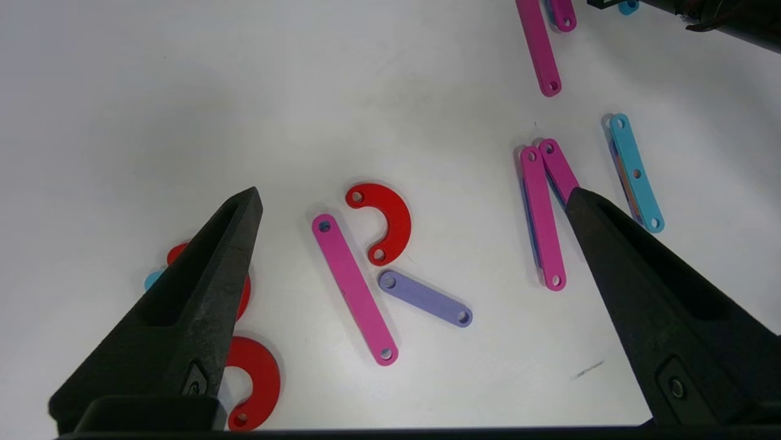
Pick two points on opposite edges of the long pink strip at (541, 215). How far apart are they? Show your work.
True size ≈ 13.1 cm
Opposite edges: (528, 146), (556, 290)
Size in the image = √((556 - 528)² + (290 - 146)²) = 147 px
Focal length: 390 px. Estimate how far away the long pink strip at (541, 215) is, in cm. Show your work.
Depth = focal length × true size / size in the image = 390 × 13.1 / 147 = 34.8 cm
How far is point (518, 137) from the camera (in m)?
0.36
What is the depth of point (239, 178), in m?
0.31
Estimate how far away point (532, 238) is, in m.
0.35
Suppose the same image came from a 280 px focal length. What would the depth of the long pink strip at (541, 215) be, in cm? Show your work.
Depth = focal length × true size / size in the image = 280 × 13.1 / 147 = 25.0 cm
